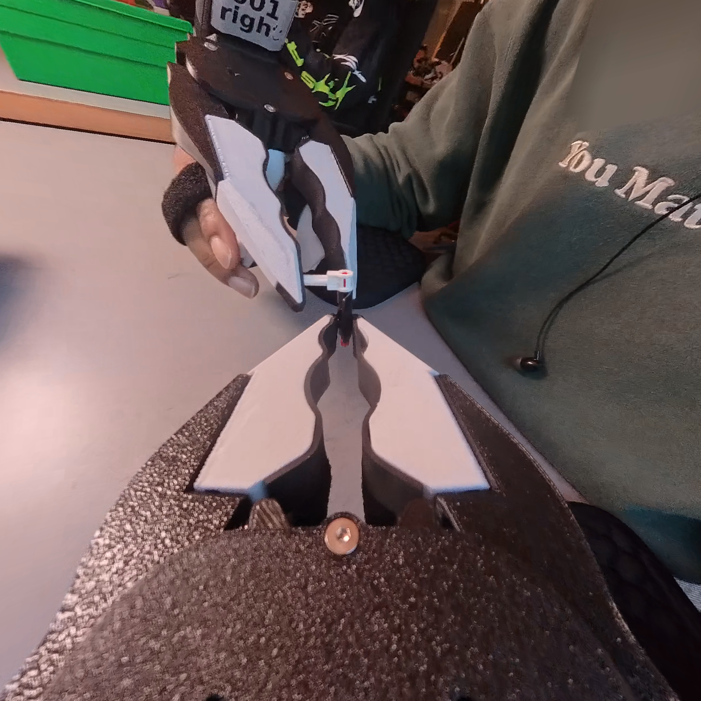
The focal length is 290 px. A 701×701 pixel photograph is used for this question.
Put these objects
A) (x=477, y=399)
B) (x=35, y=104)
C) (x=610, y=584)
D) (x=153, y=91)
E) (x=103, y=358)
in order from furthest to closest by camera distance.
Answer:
(x=153, y=91), (x=35, y=104), (x=477, y=399), (x=103, y=358), (x=610, y=584)

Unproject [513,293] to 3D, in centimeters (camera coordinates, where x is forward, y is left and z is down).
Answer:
(24.6, -13.6, -4.7)

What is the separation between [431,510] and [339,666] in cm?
2.9

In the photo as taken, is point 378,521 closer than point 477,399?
Yes

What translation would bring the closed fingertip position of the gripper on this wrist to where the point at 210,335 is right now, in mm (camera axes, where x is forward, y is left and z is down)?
(85, 113, 2)

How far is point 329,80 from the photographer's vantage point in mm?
766

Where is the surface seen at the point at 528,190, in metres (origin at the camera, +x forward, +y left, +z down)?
(0.241, -0.146, -0.131)

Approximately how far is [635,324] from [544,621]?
0.723 feet

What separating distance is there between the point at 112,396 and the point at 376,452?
194 millimetres

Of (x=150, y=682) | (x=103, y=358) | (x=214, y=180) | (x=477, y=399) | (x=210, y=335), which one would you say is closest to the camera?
(x=150, y=682)

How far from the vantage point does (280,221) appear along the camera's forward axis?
0.14 meters

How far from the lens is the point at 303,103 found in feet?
0.57

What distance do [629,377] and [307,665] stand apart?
0.24m

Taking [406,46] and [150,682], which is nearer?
[150,682]

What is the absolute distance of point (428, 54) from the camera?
3245 millimetres

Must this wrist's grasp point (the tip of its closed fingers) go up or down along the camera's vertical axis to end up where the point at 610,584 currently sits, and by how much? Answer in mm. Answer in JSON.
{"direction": "down", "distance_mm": 142}

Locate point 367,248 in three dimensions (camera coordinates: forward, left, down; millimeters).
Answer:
(357, -21, -123)

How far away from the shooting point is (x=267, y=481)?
65 mm

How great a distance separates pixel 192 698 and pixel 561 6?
15.48 inches

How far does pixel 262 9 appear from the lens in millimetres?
154

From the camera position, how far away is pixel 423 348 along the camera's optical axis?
287 mm

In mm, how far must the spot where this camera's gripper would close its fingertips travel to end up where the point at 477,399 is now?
164

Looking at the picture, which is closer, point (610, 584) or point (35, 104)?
point (610, 584)

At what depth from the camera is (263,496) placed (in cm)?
6.3

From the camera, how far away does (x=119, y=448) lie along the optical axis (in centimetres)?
16.7

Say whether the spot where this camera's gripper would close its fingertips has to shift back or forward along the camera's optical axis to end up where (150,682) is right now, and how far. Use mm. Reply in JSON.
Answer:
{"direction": "back", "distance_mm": 115}

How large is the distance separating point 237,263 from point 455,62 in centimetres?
390.2
